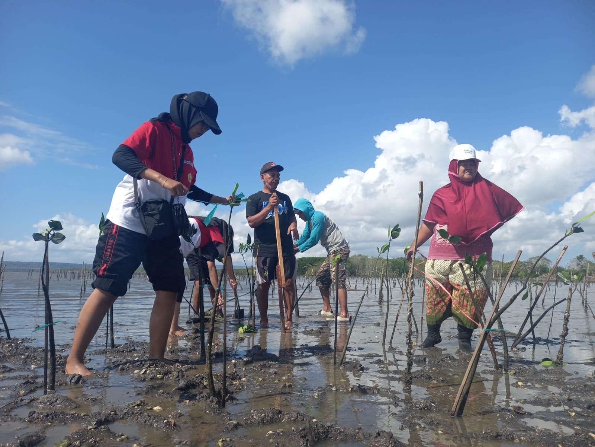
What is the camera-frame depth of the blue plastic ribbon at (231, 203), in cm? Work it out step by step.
Edge pixels: (203, 222), (243, 193)
Real size parallel to the image plane ≈ 25.5 cm
Apparent size = √((243 - 203)² + (222 - 193)²) = 49 px
Focal length ≈ 370 px
Depth = focal length × real size / apparent size = 370 × 25.5 / 49 = 192.6 cm
